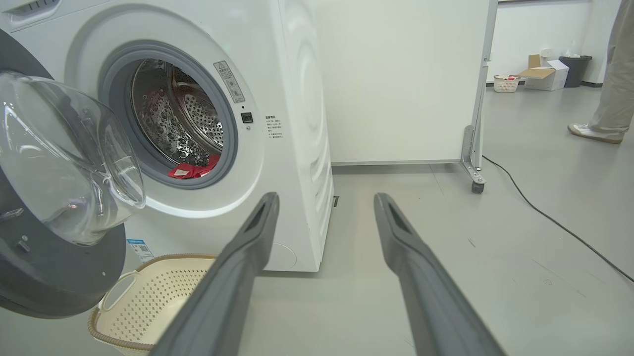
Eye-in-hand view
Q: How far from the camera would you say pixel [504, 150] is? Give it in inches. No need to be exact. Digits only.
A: 47
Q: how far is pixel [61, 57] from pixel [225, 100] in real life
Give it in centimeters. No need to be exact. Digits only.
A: 32
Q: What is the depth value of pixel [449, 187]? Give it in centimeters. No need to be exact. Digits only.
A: 97
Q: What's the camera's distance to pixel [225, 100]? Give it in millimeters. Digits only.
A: 468
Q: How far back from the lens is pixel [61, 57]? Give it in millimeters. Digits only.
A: 434
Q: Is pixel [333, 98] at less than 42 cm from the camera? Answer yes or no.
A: no
